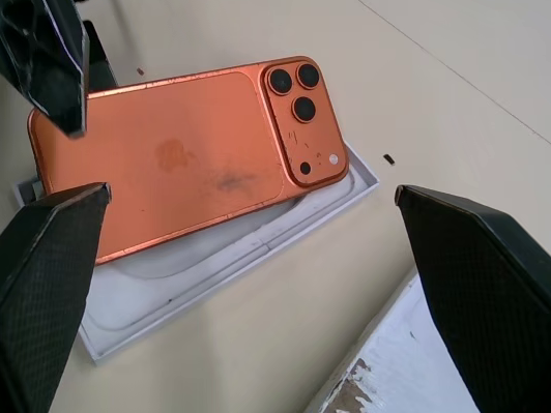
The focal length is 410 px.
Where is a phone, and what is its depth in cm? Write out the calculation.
Position in the image: (194, 151)
Endpoints: (165, 79), (213, 224)
Span in the image = sqrt((213 - 165)**2 + (224 - 79)**2) = 153 px
True span ~ 7.8 cm
Depth = focal length * true span / span in the image = 410 * 7.8 / 153 = 20.9 cm
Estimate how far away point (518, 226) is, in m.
0.070
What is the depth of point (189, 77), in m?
0.217
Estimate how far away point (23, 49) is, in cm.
10.1
